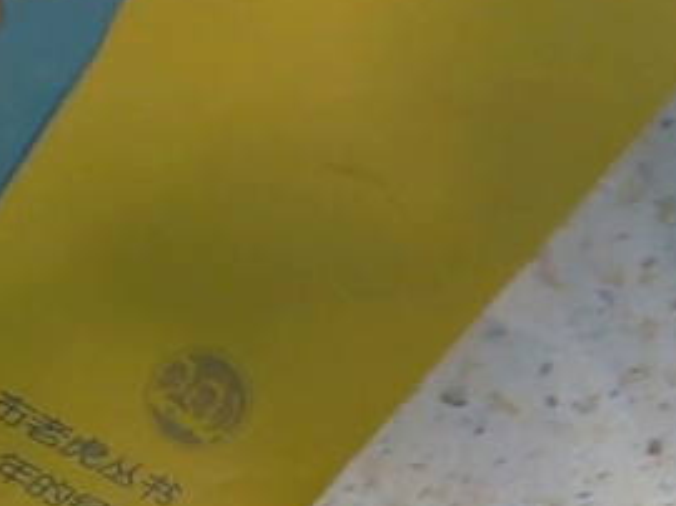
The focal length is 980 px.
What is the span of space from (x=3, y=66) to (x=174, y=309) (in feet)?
0.095

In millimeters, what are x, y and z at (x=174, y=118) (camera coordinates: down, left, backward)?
(-13, 17, -101)

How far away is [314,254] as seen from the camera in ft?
0.350

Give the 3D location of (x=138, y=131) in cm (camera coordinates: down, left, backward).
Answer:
(-1.2, 2.0, -10.0)

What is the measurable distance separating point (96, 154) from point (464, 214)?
41mm

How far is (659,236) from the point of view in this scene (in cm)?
11.9

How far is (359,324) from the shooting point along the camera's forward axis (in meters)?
0.110

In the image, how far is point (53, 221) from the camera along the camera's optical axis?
9.9 centimetres

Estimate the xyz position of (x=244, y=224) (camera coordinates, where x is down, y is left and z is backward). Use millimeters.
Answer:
(-3, 10, -104)

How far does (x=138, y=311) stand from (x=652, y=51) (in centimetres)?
6.5

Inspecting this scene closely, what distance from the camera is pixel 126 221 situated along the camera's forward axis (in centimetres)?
10.1

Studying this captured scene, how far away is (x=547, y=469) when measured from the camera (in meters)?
0.119

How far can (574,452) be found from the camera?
0.393 feet

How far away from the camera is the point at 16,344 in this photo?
0.100 m

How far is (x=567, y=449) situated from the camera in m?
0.119

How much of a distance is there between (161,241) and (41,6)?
0.083 feet

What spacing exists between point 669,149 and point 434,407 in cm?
4.2
